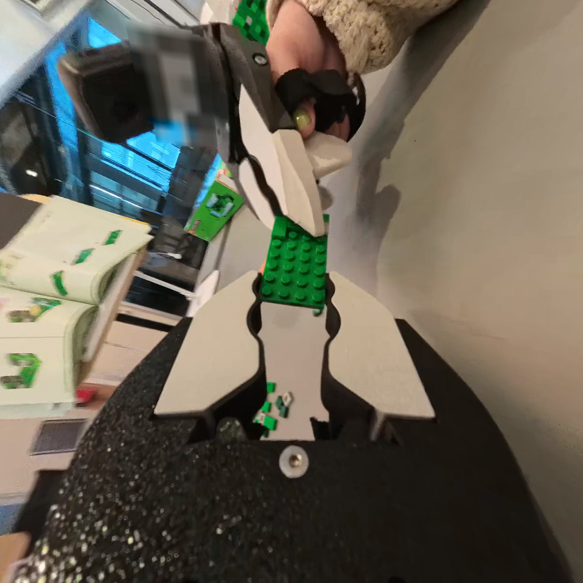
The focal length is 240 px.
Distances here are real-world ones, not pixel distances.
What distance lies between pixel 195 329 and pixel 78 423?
9.914 ft

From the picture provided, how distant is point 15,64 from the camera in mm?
2253

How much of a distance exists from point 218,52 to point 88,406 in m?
2.570

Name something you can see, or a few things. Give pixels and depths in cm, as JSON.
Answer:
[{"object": "green box", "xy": [214, 211], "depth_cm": 59.7}, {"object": "green studded plate", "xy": [293, 271], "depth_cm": 12.8}, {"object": "open instruction booklet", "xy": [63, 268], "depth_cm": 40.1}, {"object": "grey table", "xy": [473, 220], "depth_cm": 12.5}]

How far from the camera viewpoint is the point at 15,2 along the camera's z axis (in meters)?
2.378

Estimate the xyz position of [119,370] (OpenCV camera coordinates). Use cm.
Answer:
(-222.6, 102.1, 317.0)

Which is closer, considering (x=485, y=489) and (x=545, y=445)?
(x=485, y=489)

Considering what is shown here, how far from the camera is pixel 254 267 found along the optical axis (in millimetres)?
363

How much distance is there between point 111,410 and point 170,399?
0.014 meters

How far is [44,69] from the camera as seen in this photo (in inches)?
120.44

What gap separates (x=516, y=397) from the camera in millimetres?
91

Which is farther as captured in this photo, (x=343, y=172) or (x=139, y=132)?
(x=343, y=172)

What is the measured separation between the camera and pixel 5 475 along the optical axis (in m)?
2.398

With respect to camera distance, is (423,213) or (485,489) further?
(423,213)

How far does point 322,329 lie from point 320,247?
80 mm

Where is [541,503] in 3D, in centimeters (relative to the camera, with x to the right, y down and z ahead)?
(8.0, 6.8, 7.9)

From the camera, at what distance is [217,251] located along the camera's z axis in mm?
610

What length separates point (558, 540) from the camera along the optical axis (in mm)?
74
